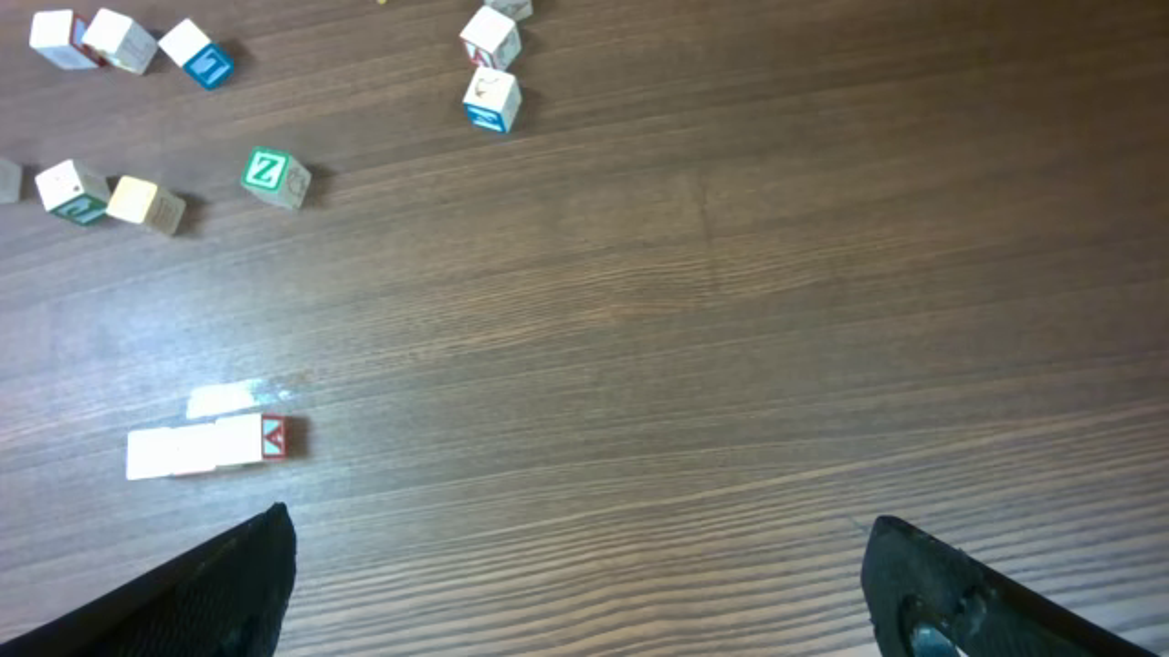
Q1. Jaw opening for the pale cube @ 494,99? [cm]
A1. 3.7 cm

Q2. How far away from the viewer does the neighbour cube @ 75,190 sit? [cm]
A2. 42.0 cm

Q3. Say the depth of the pale cube @ 494,99. [cm]
A3. 41.5 cm

